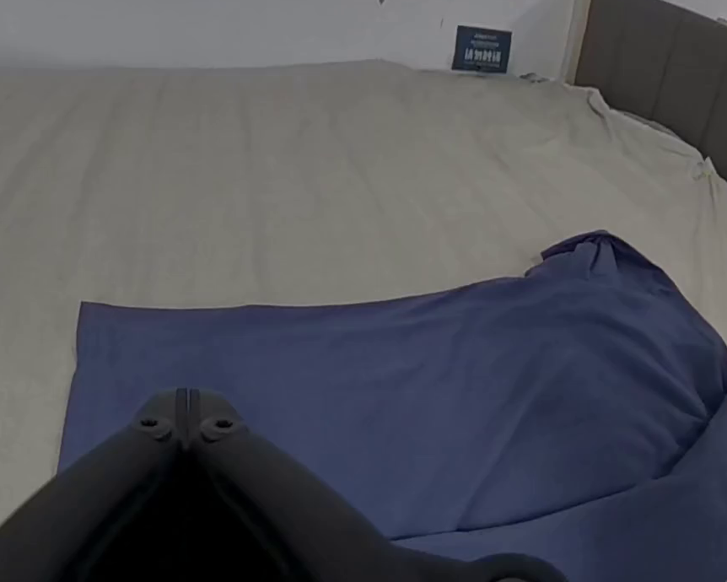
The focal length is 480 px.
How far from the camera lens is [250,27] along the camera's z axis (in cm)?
96.2

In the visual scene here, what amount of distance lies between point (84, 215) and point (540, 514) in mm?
506

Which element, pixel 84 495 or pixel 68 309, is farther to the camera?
pixel 68 309

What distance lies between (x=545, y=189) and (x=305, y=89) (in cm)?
48.1

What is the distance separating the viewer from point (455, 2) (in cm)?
107.3

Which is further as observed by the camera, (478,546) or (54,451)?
(478,546)

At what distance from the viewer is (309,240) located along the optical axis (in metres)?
0.499

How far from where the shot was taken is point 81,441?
28.0 cm

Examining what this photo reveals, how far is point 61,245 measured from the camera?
40.3 cm

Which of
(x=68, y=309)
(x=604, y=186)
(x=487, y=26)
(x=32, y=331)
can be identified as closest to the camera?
(x=32, y=331)

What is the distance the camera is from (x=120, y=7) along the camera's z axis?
82.7 centimetres

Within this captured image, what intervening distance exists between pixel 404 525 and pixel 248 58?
1.032 m

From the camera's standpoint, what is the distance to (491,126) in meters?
0.844

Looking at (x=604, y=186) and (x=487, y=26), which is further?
(x=487, y=26)

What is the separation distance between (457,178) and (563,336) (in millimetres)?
290

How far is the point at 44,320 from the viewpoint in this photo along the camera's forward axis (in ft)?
1.106

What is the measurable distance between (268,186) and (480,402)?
1.143 ft

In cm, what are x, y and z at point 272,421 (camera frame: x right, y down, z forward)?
(-6.0, 9.4, 33.6)

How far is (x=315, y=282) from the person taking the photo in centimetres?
45.4

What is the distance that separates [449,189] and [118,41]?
82.4cm

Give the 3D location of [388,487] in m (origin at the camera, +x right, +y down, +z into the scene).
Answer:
(0.024, 0.133, 0.318)

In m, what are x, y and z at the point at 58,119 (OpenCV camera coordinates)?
(-0.476, -0.267, 0.611)

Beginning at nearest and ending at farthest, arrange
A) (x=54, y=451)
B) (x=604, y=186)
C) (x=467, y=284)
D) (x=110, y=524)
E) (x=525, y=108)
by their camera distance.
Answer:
1. (x=110, y=524)
2. (x=54, y=451)
3. (x=467, y=284)
4. (x=604, y=186)
5. (x=525, y=108)
